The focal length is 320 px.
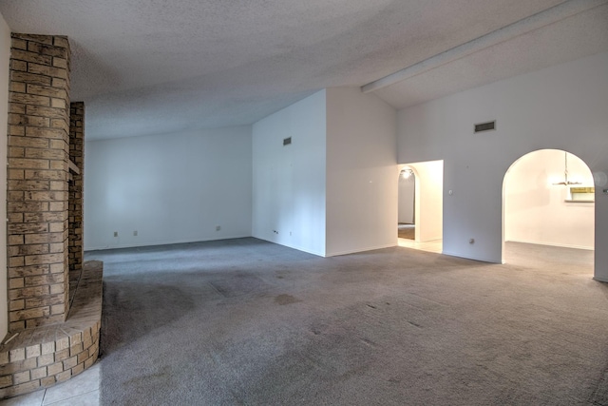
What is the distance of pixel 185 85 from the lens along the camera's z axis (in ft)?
14.8

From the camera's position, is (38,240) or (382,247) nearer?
(38,240)

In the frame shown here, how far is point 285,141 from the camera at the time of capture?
7.68m

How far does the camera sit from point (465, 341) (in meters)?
2.77

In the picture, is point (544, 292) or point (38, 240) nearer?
point (38, 240)

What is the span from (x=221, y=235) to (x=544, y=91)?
25.6 feet

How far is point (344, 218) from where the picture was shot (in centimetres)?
669

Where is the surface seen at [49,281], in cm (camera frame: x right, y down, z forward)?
(-202, 63, 255)

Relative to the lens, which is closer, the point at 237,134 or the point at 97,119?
the point at 97,119

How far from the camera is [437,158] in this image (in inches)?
265

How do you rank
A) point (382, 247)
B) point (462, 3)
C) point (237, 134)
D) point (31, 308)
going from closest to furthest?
point (31, 308), point (462, 3), point (382, 247), point (237, 134)

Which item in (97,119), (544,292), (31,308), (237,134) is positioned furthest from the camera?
(237,134)

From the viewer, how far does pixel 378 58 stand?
490 centimetres

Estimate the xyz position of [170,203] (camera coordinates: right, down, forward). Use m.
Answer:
(-3.44, 0.00, 8.30)

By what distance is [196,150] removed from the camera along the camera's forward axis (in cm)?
857

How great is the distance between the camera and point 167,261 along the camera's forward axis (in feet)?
20.0

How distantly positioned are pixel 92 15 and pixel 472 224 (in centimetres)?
636

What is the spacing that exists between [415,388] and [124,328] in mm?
2648

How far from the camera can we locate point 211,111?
656 centimetres

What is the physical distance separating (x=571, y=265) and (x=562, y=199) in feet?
8.74

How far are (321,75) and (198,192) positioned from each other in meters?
4.93

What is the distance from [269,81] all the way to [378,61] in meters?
1.75

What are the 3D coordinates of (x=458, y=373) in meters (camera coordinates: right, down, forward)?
(1.10, 1.21, 2.29)
